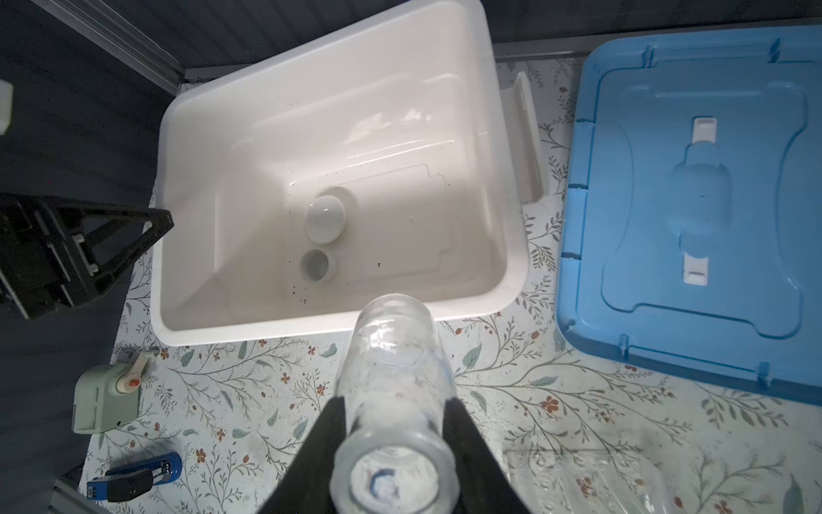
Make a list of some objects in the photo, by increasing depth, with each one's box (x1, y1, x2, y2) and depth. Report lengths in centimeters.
1. clear plastic tray: [504, 447, 675, 514], 29.2 cm
2. blue stapler: [86, 452, 182, 502], 38.8 cm
3. white cup: [299, 248, 337, 283], 41.1 cm
4. green pencil sharpener: [72, 352, 154, 434], 43.2 cm
5. white plastic bin: [151, 0, 541, 346], 43.7 cm

